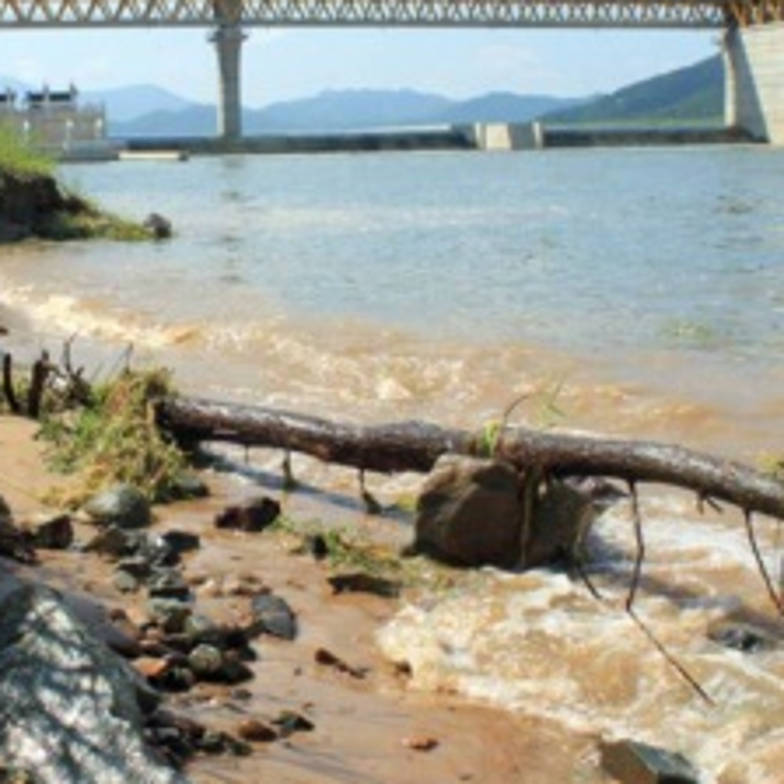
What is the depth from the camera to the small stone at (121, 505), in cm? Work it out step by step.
Opposite edges: (83, 505), (151, 505)
Real size across the view: about 33.4 cm
Apparent size = 151 - 83 = 68 px
Focal length: about 1390 px
Depth = focal length * real size / apparent size = 1390 * 33.4 / 68 = 682.7 cm
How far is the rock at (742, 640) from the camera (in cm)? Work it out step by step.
Opposite edges: (708, 634), (776, 644)
Real size across the view: about 26.2 cm
Apparent size = sqrt((776 - 708)^2 + (644 - 634)^2) = 69 px
Depth = focal length * real size / apparent size = 1390 * 26.2 / 69 = 527.8 cm
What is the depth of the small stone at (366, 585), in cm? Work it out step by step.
Opposite edges: (326, 581), (396, 585)
Real size across the view: about 31.1 cm
Apparent size = sqrt((396 - 326)^2 + (585 - 581)^2) = 70 px
Depth = focal length * real size / apparent size = 1390 * 31.1 / 70 = 617.6 cm
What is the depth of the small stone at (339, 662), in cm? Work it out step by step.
Opposite edges: (313, 652), (365, 675)
Real size across the view: about 20.9 cm
Apparent size = sqrt((365 - 313)^2 + (675 - 652)^2) = 57 px
Depth = focal length * real size / apparent size = 1390 * 20.9 / 57 = 509.7 cm
